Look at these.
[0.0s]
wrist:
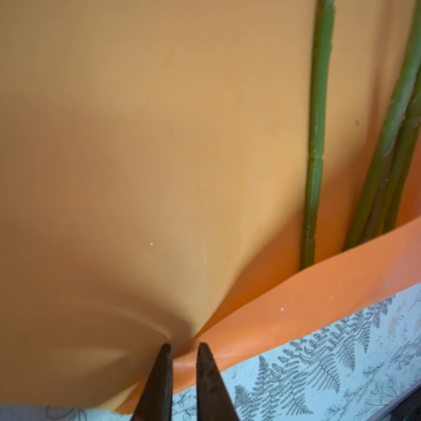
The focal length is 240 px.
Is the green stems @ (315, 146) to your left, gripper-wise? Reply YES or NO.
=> NO
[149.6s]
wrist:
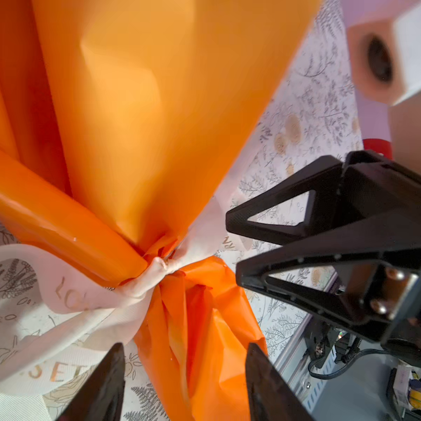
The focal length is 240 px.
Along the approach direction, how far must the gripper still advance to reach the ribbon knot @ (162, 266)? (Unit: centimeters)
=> 5.2 centimetres
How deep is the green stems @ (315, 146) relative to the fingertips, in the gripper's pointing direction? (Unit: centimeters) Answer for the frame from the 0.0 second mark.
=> 3.8 centimetres
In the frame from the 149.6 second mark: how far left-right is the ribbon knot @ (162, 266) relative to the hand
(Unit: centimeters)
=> Left by 1.2 centimetres
